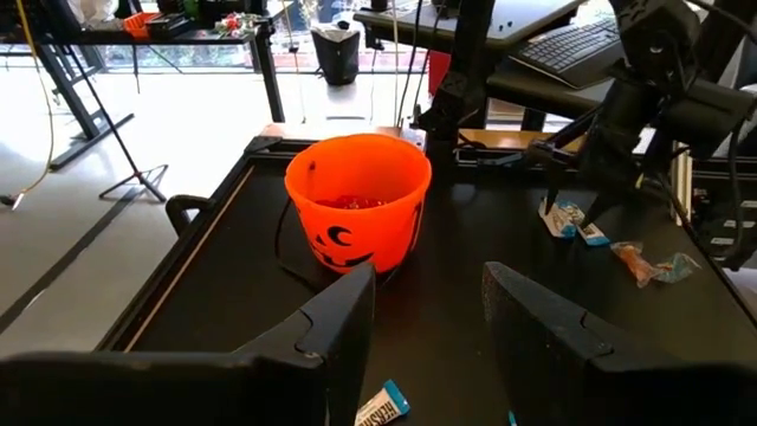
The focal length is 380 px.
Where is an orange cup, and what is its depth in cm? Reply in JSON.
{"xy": [369, 166], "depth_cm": 55.0}
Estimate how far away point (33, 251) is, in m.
1.790
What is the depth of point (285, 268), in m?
0.527
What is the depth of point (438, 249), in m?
0.549
